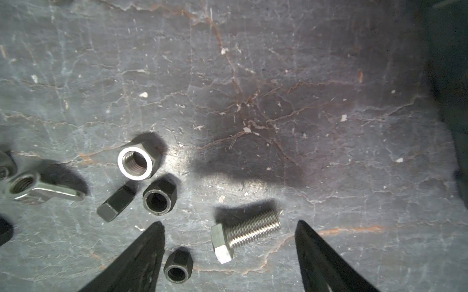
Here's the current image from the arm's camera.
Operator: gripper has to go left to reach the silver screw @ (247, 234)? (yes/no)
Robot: No
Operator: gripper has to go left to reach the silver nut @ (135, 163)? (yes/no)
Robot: Yes
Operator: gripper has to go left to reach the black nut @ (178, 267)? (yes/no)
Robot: Yes
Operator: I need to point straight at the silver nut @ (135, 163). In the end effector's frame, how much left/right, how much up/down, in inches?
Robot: Left by 2.5 inches; up by 0.9 inches.
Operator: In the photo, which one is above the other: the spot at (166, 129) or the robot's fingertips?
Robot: The spot at (166, 129).
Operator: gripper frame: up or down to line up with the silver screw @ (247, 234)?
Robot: Down.
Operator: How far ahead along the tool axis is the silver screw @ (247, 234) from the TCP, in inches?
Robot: Roughly 0.6 inches.
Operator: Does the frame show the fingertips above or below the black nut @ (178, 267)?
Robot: Above.
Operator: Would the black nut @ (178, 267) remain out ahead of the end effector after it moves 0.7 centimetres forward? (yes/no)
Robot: Yes
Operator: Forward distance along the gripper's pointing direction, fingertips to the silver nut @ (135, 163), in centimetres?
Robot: Approx. 3.3 centimetres.
